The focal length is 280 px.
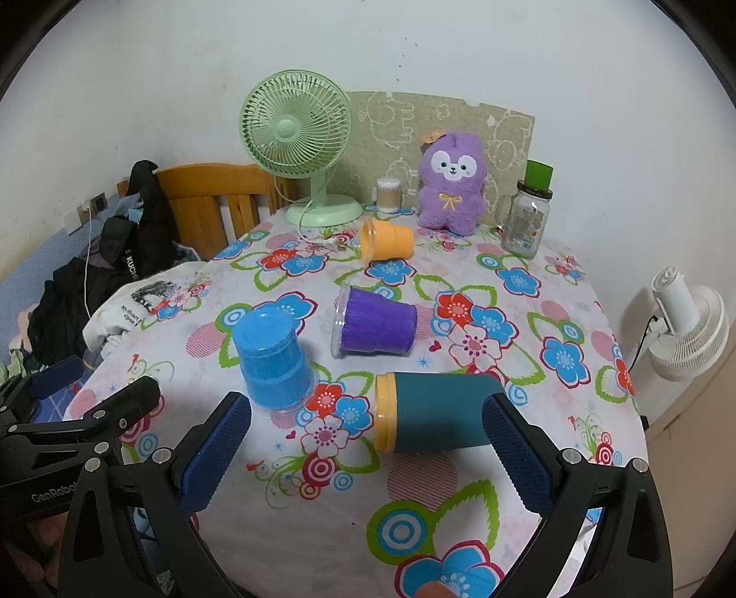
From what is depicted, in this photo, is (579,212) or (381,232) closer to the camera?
(381,232)

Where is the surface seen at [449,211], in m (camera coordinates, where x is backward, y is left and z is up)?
(-0.513, -0.164, 0.203)

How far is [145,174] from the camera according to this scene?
657 mm

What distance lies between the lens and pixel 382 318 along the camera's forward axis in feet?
0.885

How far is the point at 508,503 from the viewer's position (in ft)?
0.581

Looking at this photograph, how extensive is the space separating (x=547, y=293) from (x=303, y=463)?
0.432 m

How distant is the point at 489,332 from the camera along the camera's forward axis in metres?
0.333

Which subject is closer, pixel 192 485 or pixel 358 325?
pixel 192 485

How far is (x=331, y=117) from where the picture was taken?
1.284 feet

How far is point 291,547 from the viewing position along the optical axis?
15.5cm

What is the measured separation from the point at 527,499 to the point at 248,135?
1.990 ft

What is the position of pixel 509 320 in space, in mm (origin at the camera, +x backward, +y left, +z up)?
(-349, -194, -8)

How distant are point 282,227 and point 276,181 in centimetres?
19.4

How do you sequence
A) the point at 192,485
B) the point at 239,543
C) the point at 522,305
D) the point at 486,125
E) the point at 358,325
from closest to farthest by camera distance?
the point at 192,485 → the point at 239,543 → the point at 358,325 → the point at 522,305 → the point at 486,125

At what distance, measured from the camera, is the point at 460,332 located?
13.01 inches

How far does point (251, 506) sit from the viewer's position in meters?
0.177

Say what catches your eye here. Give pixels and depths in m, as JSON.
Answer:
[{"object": "desk", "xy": [511, 506], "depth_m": 0.174}, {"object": "teal cup", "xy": [437, 412], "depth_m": 0.194}]

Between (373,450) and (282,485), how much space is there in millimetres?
84
